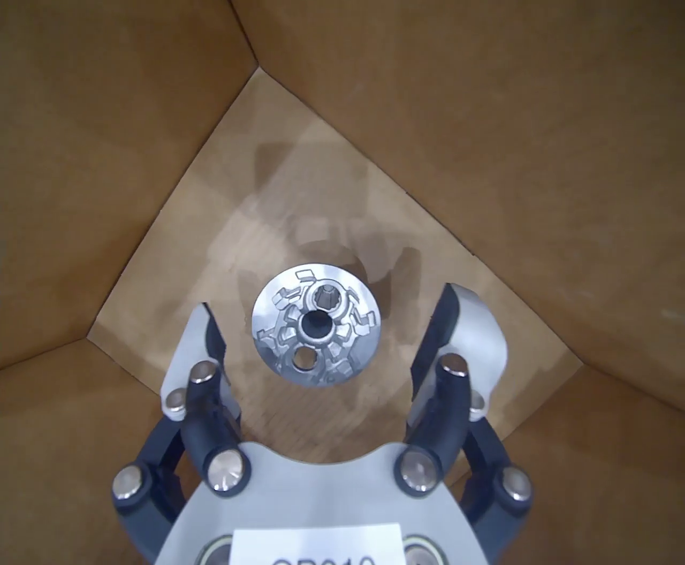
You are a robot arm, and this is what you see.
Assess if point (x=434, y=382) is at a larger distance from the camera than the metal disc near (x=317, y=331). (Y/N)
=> N
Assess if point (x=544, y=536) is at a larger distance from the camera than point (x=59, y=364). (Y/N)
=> N
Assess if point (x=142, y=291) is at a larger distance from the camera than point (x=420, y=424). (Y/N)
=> Y
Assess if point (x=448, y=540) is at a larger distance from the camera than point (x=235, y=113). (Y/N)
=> N
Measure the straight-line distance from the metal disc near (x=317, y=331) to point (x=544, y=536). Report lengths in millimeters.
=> 151 mm
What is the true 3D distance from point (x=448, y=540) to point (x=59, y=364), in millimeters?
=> 214 mm
